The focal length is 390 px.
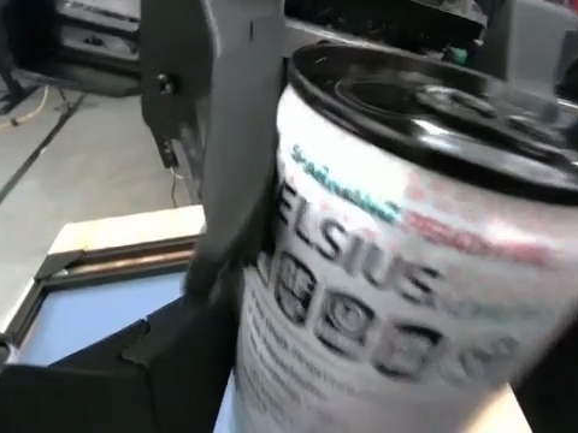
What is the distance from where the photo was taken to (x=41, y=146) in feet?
10.259

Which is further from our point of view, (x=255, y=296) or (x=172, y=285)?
(x=172, y=285)

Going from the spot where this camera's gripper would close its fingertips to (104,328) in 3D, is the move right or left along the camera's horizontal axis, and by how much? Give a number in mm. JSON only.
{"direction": "left", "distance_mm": 291}

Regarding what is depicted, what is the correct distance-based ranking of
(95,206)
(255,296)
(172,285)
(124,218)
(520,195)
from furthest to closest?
(95,206) → (124,218) → (172,285) → (255,296) → (520,195)

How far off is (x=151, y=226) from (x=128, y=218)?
0.069 m

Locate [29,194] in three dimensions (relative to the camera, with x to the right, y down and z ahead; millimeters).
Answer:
(-1578, -136, 2536)

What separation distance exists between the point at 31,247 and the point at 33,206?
427 mm

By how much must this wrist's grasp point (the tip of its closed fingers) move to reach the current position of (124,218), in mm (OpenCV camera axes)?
(-345, -16, 702)

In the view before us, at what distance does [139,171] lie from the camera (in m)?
2.637

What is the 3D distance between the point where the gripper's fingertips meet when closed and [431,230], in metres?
0.057

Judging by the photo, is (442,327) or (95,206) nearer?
(442,327)

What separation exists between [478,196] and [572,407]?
48 mm

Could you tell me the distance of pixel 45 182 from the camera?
2.649 m

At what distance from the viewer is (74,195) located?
2.471 meters

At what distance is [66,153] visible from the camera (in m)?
2.960

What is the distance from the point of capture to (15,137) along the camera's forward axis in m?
3.280

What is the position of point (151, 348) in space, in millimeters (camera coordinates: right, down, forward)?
(-22, 22, 66)

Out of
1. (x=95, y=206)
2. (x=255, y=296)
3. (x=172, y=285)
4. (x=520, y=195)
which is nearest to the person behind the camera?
(x=520, y=195)

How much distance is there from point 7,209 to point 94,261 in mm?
2144

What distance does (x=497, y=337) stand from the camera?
0.062 m

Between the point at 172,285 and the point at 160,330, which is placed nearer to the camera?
the point at 160,330

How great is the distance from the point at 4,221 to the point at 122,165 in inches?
28.83

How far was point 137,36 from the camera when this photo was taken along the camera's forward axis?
0.430 ft

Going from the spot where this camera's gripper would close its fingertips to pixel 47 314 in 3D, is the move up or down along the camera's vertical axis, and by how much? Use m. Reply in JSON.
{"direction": "down", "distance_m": 0.130}

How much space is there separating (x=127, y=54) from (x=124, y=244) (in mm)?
644

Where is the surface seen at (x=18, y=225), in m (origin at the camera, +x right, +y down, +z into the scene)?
(-1.464, 0.050, 2.260)

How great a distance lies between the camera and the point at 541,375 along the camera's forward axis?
0.245 feet
